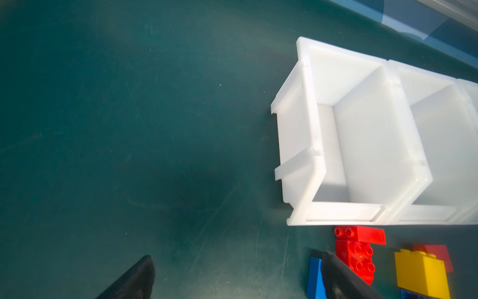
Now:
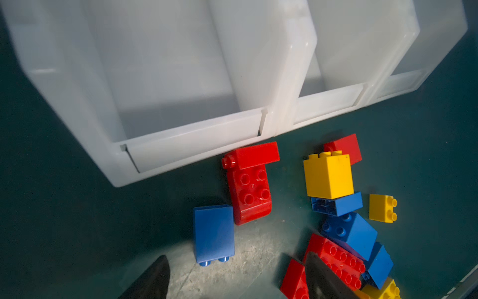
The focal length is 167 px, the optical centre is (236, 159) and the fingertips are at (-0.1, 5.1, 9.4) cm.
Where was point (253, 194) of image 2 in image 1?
[362, 263]
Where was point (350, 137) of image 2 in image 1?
[440, 246]
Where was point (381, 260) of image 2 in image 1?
out of view
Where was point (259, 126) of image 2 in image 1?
[375, 216]
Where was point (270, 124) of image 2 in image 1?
[384, 216]
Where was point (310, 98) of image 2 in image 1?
[415, 207]
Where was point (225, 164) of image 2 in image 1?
[341, 233]
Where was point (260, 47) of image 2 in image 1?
[387, 170]
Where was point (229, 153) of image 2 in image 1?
[349, 227]
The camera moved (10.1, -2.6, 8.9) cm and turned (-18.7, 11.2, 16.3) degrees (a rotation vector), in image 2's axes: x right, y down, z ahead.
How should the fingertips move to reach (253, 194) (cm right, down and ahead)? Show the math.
Match in image 1: (362, 263)
Lens distortion: small
With the camera's turn undone = (362, 263) rotated by (18.7, -11.2, -16.3) degrees = (320, 165)
Disparity in x = 320 − 253 = 67 px
Pixels from centre = 320 − 236 = 84 px
Depth = (focal length × move right − pixels from centre × move ahead) ÷ disparity = (167 × 10.1 − 84 × 8.9) ÷ 67 = (1686.7 − 747.6) ÷ 67 = 939.1 ÷ 67 = 14.0 cm
Right of the camera ≈ 1.5 cm
Down from the camera ≈ 2.7 cm
Offset = (right, down, depth) − fingertips = (1.5, 2.7, 14.0) − (-0.1, 5.1, 9.4) = (1.6, -2.4, 4.6) cm
Between the fingers? no
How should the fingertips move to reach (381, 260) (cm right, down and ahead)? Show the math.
Match in image 1: out of view, so can't triangulate
Depth by eye ≈ 20.5 cm
Right of the camera ≈ 17.9 cm
Down from the camera ≈ 11.4 cm
Offset = (right, down, depth) − fingertips = (17.9, 11.4, 20.5) − (-0.1, 5.1, 9.4) = (18.0, 6.3, 11.1) cm
Between the fingers? no
